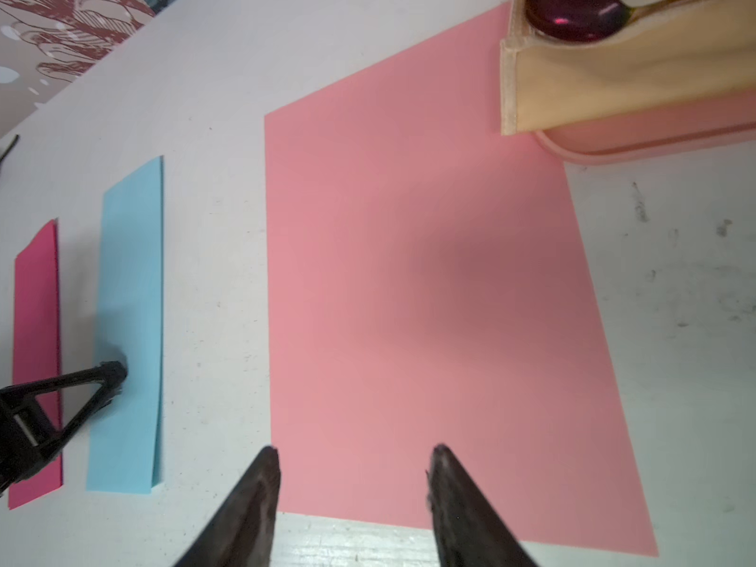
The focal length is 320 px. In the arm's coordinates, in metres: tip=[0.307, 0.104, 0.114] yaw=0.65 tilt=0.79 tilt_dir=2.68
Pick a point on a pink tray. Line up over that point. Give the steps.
Pink tray: pixel (681, 128)
Spot straight below the gripper: (431, 413)
Offset right in the image ≈ 0.131 m
Offset up in the image ≈ 0.136 m
Image right, in the arm's axes = (cos(yaw), sin(yaw)) = (cos(0.65), sin(0.65)) = (0.796, 0.605)
Image up, in the arm's axes = (-sin(yaw), cos(yaw)) = (-0.605, 0.796)
Move = offset right × image right + offset up × image up = 0.131 × (0.796, 0.605) + 0.136 × (-0.605, 0.796) = (0.022, 0.188) m
Target = tip + move = (0.307, 0.104) + (0.022, 0.188) = (0.329, 0.292) m
Distance to move = √(0.022² + 0.188²) = 0.189 m
Lined up before the move (within 0.02 m)? 0.189 ≥ 0.02, so no
